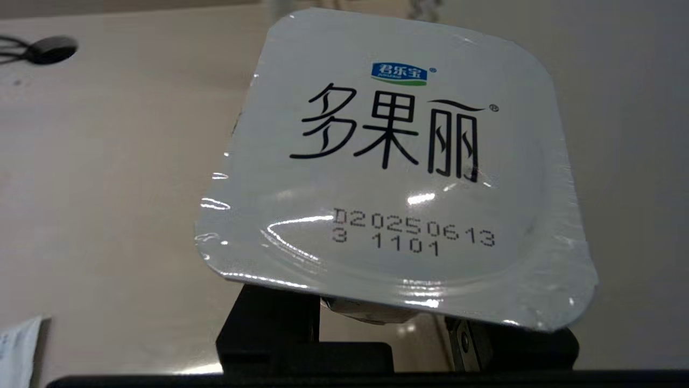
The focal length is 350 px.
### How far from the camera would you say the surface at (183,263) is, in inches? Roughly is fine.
Close to 11 inches.

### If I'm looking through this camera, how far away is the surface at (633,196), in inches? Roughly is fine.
That's 11 inches.

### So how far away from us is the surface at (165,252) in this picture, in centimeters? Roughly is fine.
Roughly 30 centimeters.

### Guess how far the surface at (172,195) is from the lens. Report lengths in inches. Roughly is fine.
That's 13 inches.

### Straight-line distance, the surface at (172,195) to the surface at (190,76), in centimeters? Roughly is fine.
It comes to 18 centimeters.

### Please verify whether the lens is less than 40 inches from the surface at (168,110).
Yes.

